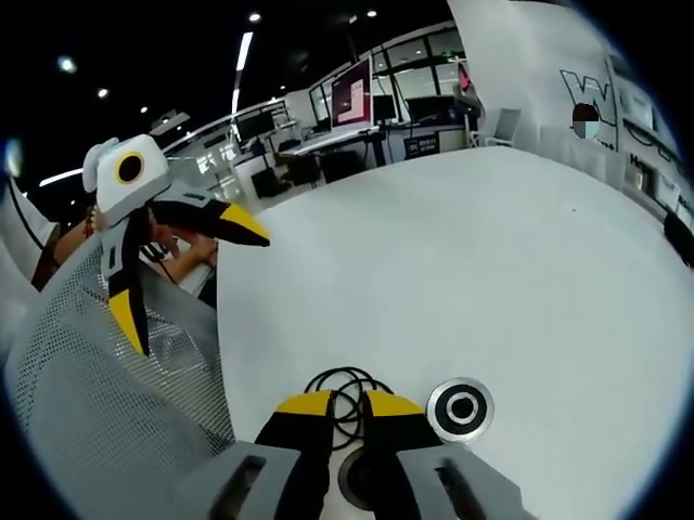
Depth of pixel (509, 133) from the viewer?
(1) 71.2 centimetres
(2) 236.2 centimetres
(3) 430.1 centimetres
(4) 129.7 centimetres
(4)
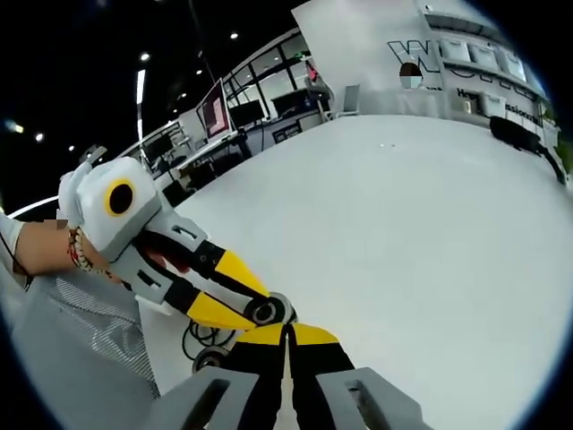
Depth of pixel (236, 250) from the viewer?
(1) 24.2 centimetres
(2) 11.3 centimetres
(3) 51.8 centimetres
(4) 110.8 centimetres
(1)
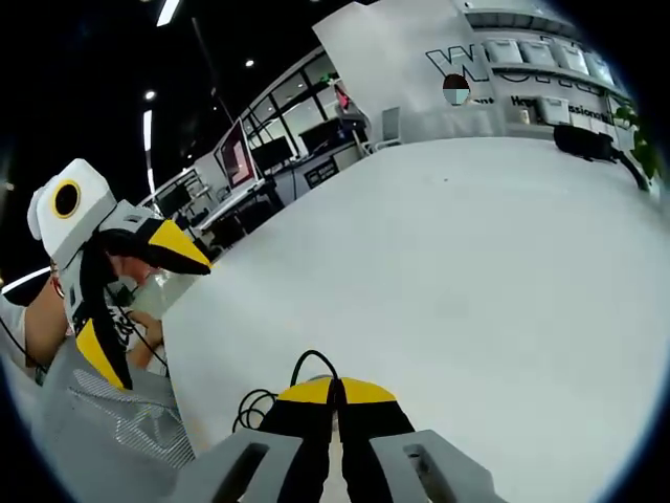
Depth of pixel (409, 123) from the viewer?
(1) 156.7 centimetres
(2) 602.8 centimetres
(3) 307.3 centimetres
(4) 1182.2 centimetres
(1)
